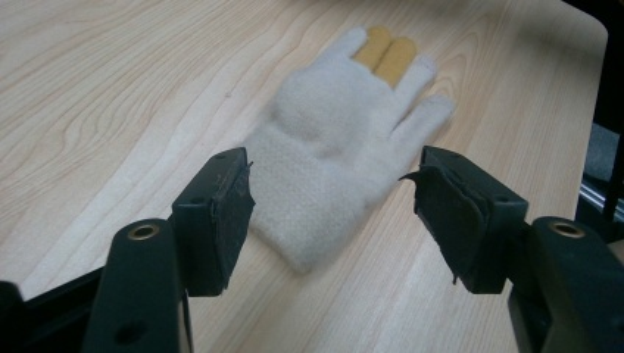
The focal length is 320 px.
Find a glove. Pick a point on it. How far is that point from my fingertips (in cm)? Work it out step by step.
Where the fingertips would meet: at (326, 162), depth ≈ 10.8 cm
Glove: at (334, 143), depth ≈ 18.5 cm
Ahead = object depth - fingertip depth = 18.5 - 10.8 = 7.7 cm
Right of the fingertips ≈ 0.8 cm
Down from the fingertips ≈ -1.5 cm
Distance = √(ahead² + right² + down²) = √(7.7² + 0.8² + (-1.5)²) = 7.9 cm
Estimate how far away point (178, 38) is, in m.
0.226
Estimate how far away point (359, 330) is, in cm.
15.5
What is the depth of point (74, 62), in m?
0.200
